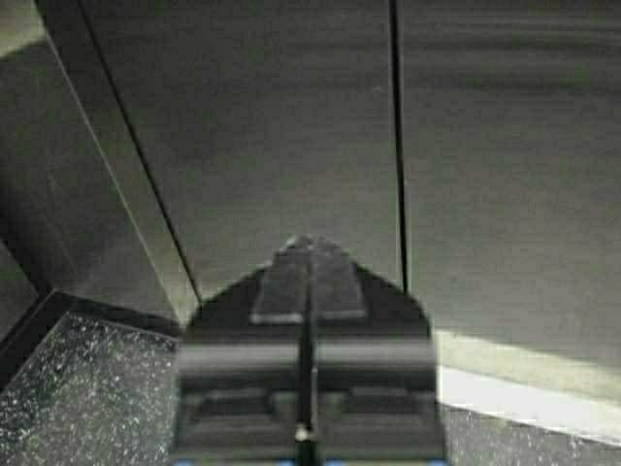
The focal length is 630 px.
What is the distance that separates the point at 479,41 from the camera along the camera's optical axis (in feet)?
1.879

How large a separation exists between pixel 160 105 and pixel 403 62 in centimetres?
33.3

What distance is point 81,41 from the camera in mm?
746

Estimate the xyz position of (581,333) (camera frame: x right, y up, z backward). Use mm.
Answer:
(328, -157, -836)

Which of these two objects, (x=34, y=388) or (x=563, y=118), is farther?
(x=34, y=388)

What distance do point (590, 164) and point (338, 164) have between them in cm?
28.5

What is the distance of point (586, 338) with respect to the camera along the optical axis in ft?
2.754

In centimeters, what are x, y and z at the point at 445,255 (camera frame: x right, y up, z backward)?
(14.0, -5.0, -81.4)

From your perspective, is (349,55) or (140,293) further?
(140,293)

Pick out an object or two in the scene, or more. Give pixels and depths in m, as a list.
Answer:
- doors (272, 126): 0.745 m
- door jamb (124, 171): 0.913 m

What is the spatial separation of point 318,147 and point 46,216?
0.604m

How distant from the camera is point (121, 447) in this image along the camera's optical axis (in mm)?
1078

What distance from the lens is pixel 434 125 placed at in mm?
663

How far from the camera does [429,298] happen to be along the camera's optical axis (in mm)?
893

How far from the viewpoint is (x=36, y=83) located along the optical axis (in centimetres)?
83.3

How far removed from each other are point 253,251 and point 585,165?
1.680 feet

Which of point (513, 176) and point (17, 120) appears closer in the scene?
point (513, 176)

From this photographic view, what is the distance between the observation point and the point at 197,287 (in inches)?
43.27
